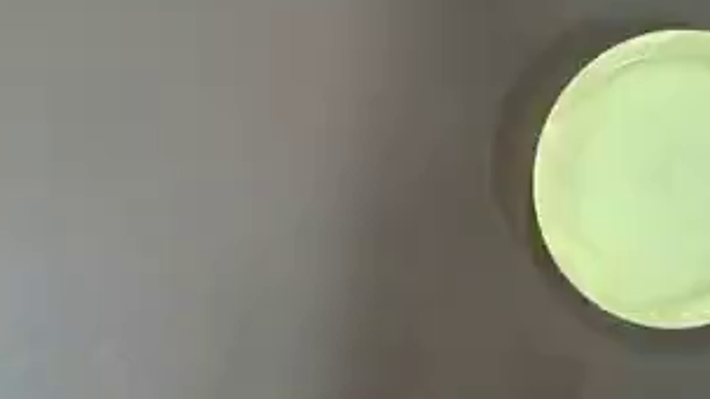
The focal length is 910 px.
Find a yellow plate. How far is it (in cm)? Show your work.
Pixel: (678, 183)
Edge pixels: (678, 31), (678, 327)
Size in pixels = 327 - 31 = 296 px
Physical size ≈ 18.6 cm
Distance = focal length · physical size / size in pixels = 910 · 18.6 / 296 = 57.2 cm
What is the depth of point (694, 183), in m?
0.577
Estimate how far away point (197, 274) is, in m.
0.572
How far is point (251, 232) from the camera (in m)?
0.572
